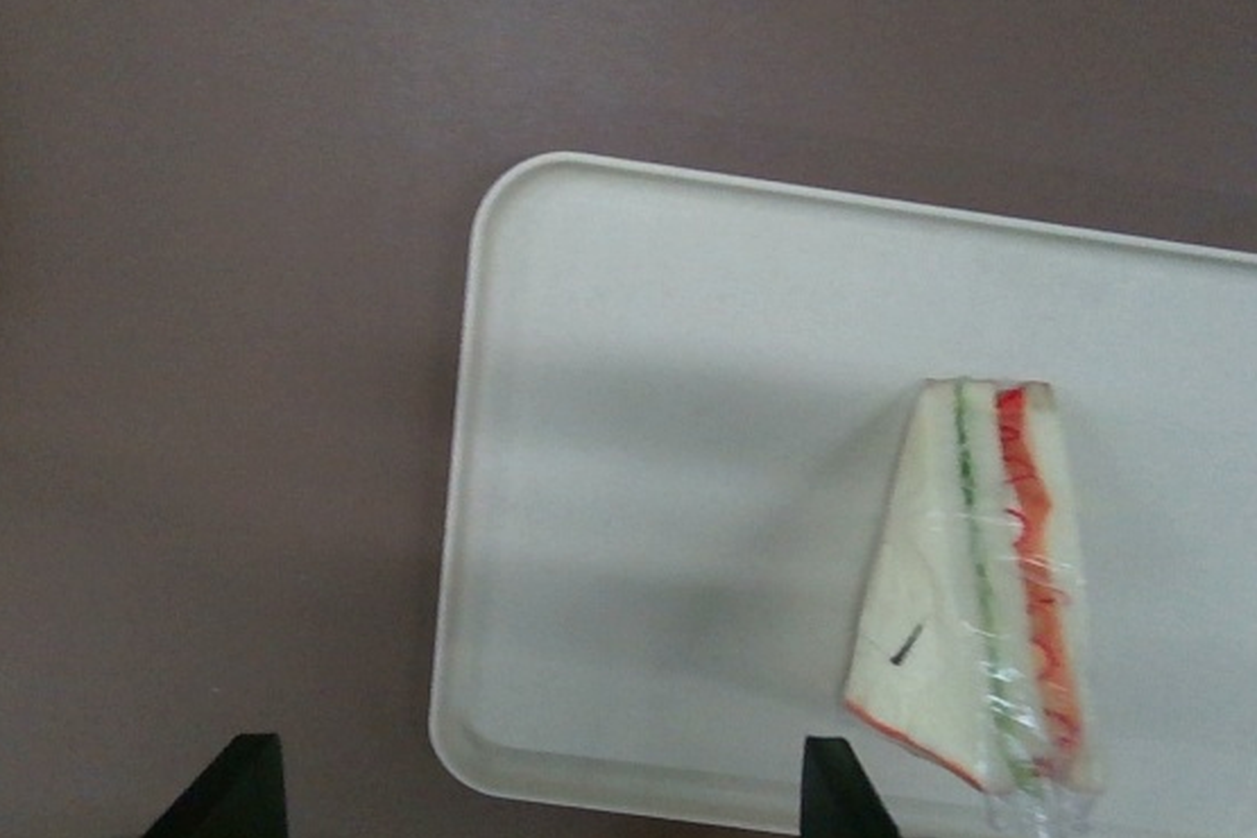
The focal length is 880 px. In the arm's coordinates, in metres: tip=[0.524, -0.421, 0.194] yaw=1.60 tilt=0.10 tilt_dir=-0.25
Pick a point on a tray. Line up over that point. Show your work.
Tray: at (655, 479)
Where the gripper would land: (595, 470)
Gap right in the image ≈ 0.023 m
Gap up in the image ≈ -0.004 m
Image right, in the arm's axes = (cos(yaw), sin(yaw)) = (cos(1.60), sin(1.60)) = (-0.029, 1.000)
Image up, in the arm's axes = (-sin(yaw), cos(yaw)) = (-1.000, -0.029)
Move = gap right × image right + gap up × image up = 0.023 × (-0.029, 1.000) + (-0.004) × (-1.000, -0.029) = (0.003, 0.023) m
Target = tip + move = (0.524, -0.421) + (0.003, 0.023) = (0.527, -0.398) m
Length of the move = √(0.003² + 0.023²) = 0.023 m
Lined up to begin with (within 0.02 m)? 0.023 ≥ 0.02, so no
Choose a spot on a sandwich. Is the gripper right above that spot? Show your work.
Sandwich: at (984, 592)
Where the gripper would land: (595, 470)
Gap right in the image ≈ 0.129 m
Gap up in the image ≈ -0.023 m
Image right, in the arm's axes = (cos(yaw), sin(yaw)) = (cos(1.60), sin(1.60)) = (-0.029, 1.000)
Image up, in the arm's axes = (-sin(yaw), cos(yaw)) = (-1.000, -0.029)
Move = gap right × image right + gap up × image up = 0.129 × (-0.029, 1.000) + (-0.023) × (-1.000, -0.029) = (0.019, 0.130) m
Target = tip + move = (0.524, -0.421) + (0.019, 0.130) = (0.543, -0.291) m
Length of the move = √(0.019² + 0.130²) = 0.131 m
Lined up (within 0.02 m)? 0.131 ≥ 0.02, so no
